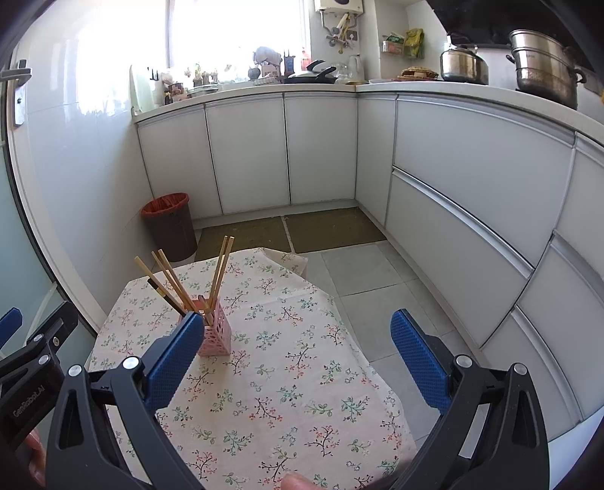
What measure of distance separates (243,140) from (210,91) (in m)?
0.56

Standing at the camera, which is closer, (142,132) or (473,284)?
(473,284)

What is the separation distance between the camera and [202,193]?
1.18 meters

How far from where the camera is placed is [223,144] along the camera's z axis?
3.445ft

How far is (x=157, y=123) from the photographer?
0.90 metres

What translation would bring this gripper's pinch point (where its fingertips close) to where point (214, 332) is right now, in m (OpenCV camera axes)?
(-0.142, 0.104, 0.229)

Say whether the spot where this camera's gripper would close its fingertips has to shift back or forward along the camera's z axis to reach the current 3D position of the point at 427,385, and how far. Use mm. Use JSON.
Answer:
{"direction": "back", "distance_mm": 59}

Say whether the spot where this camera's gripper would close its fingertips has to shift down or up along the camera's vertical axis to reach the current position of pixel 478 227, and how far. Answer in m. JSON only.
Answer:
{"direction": "up", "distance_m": 0.096}

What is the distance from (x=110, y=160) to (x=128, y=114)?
31.5 cm

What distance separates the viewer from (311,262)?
1.03 m

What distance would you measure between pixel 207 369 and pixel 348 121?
123.6 centimetres

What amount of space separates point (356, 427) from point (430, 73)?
58.48 inches

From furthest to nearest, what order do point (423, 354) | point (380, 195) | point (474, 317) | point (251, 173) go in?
point (251, 173)
point (380, 195)
point (474, 317)
point (423, 354)

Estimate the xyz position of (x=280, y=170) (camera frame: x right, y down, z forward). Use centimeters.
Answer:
(-9.4, -41.9, 119.5)

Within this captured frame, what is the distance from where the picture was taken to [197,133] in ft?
3.24

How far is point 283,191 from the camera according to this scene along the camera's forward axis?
127.1cm

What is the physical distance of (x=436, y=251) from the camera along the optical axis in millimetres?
709

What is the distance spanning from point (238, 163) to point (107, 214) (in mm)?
698

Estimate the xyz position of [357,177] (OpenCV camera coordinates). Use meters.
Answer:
(0.344, -0.420, 1.283)

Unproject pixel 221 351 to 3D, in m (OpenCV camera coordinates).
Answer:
(-0.145, 0.192, 0.393)

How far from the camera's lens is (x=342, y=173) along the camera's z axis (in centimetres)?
126.5

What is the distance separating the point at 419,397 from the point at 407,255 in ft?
2.05

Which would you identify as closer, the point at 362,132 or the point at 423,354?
the point at 423,354

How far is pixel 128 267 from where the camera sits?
2.679 ft

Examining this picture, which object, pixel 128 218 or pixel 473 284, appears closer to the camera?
pixel 473 284

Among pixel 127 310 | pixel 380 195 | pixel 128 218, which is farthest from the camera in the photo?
pixel 380 195

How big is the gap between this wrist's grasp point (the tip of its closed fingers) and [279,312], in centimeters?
37.7
